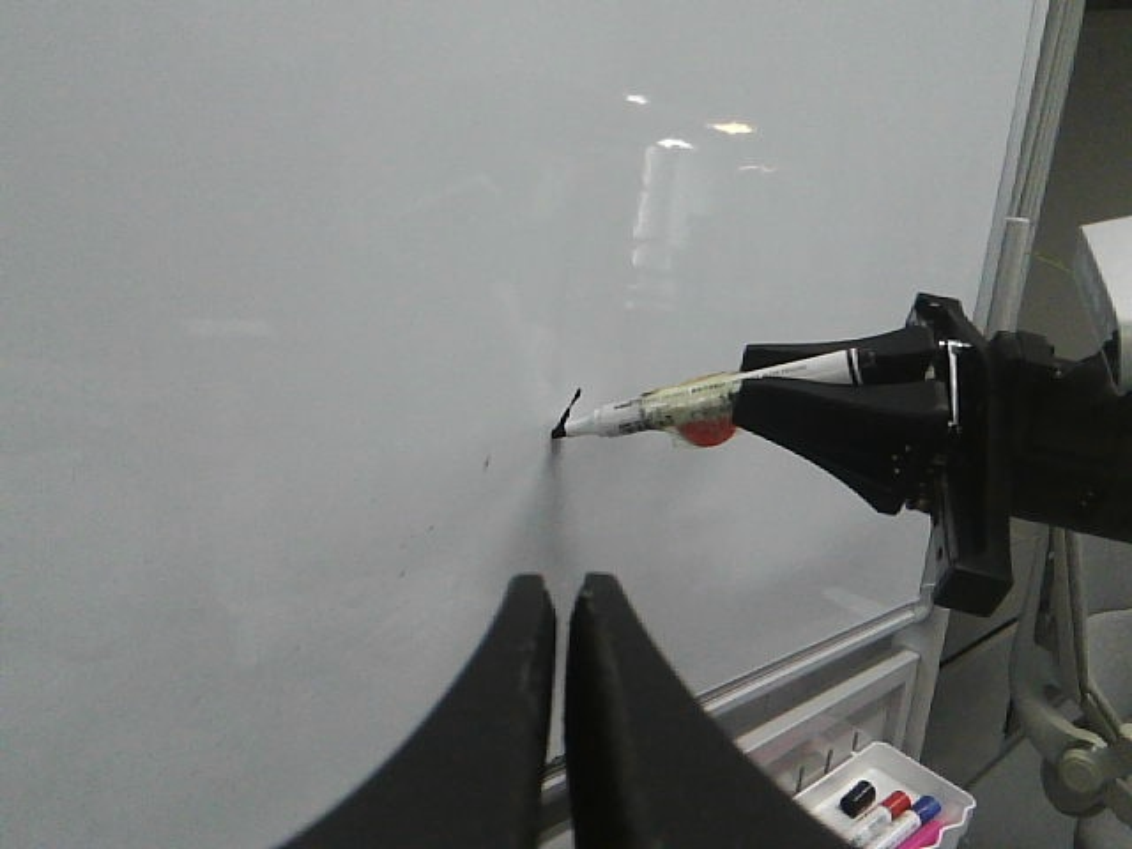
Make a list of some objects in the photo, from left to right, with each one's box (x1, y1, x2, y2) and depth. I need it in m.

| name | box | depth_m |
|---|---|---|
| white whiteboard | [0, 0, 1035, 849] | 0.288 |
| white plastic tray | [796, 743, 976, 849] | 0.721 |

